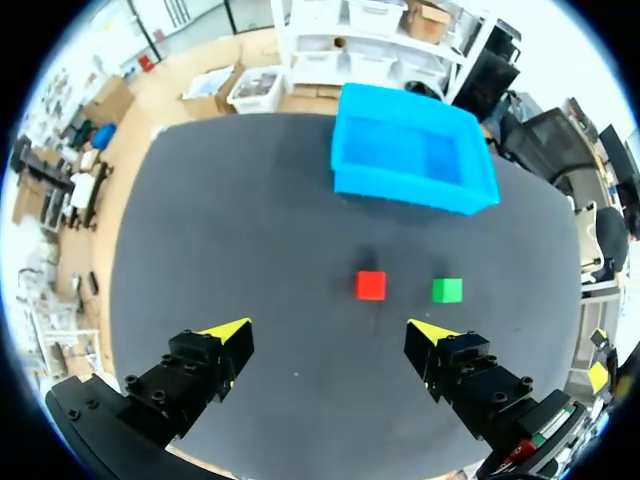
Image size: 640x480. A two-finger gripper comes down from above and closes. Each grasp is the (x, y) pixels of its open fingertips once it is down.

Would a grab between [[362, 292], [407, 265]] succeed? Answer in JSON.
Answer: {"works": false, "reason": "finger_hits_object"}

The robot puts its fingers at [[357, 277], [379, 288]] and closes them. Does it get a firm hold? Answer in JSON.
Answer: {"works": false, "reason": "too_narrow"}

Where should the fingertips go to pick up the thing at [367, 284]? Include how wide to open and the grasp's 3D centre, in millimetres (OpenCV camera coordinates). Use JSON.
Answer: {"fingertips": [[346, 285], [387, 286]], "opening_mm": 52, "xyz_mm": [46, 50, 249]}

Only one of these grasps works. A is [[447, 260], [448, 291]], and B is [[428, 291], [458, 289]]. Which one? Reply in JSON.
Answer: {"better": "B", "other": "finger_hits_object"}

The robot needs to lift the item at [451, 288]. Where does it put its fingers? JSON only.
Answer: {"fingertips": [[424, 313], [460, 269]]}

